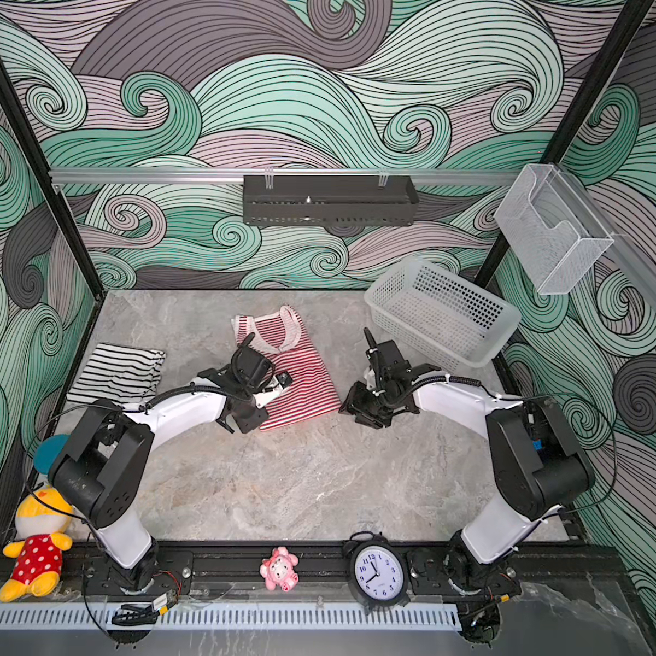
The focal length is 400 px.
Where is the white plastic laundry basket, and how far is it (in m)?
(447, 314), 1.167 m
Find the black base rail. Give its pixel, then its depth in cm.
(180, 569), 74.7 cm
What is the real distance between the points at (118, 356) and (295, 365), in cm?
47.5
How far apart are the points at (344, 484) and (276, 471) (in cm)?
15.1
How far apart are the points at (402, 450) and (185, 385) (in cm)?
56.4
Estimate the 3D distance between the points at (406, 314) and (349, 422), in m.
0.405
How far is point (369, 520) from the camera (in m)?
0.813
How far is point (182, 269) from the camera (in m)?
1.236
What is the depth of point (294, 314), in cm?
115.8
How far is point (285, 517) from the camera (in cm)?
81.7
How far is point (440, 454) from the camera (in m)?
0.902
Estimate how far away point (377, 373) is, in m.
0.761
